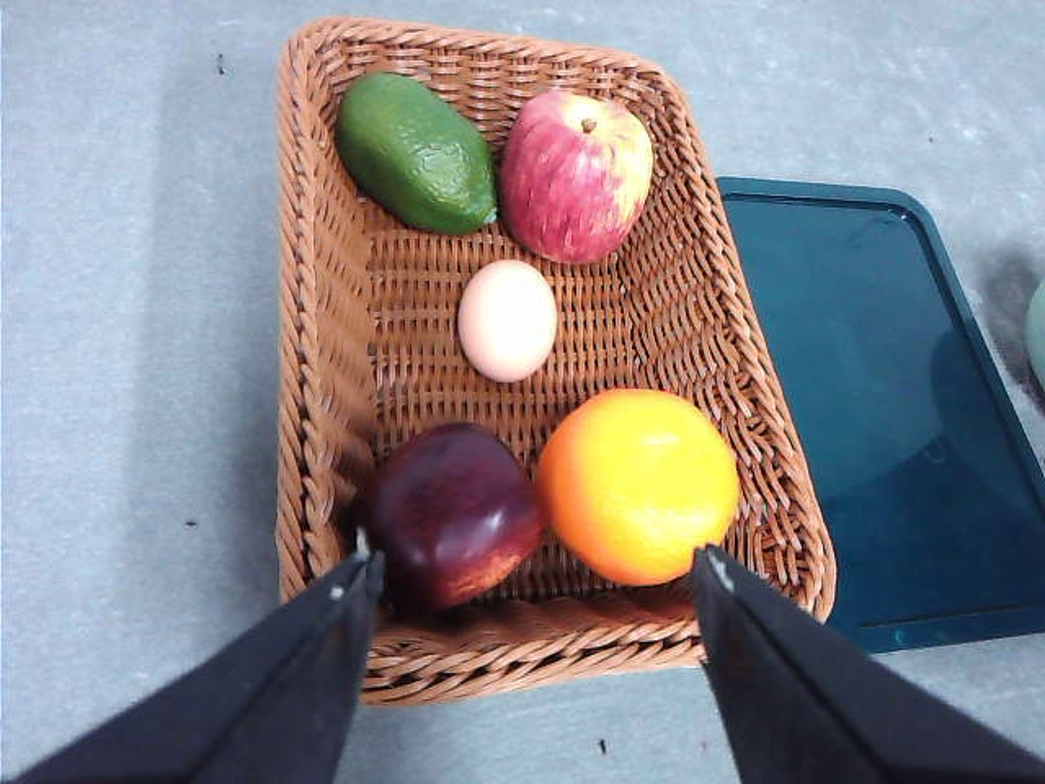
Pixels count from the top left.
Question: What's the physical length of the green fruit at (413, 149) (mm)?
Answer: 84 millimetres

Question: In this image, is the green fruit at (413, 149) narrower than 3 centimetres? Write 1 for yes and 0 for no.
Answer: 0

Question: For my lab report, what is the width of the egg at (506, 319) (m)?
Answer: 0.043 metres

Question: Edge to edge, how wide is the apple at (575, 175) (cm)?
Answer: 6.9 centimetres

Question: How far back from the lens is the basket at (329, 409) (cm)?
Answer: 26.8 centimetres

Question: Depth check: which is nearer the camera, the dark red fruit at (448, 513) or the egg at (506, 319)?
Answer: the dark red fruit

